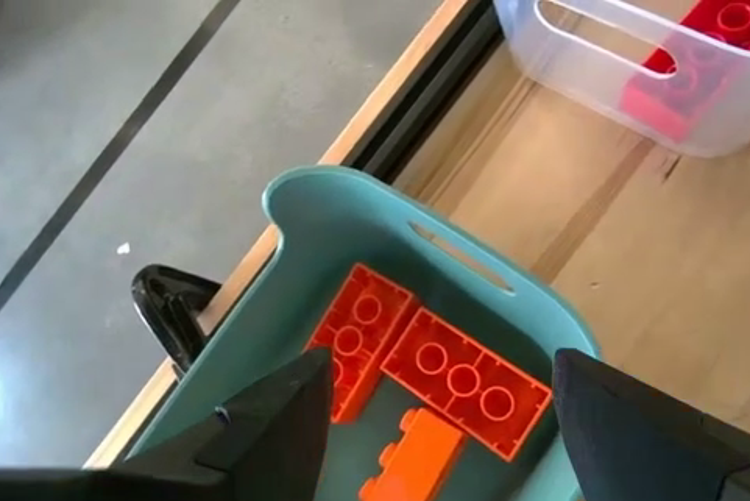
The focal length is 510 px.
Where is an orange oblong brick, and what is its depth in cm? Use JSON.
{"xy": [462, 380], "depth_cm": 21.2}
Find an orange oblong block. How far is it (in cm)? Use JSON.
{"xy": [396, 493], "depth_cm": 19.6}
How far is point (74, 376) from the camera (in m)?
1.362
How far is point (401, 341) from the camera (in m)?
0.218
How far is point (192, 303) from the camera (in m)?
0.270
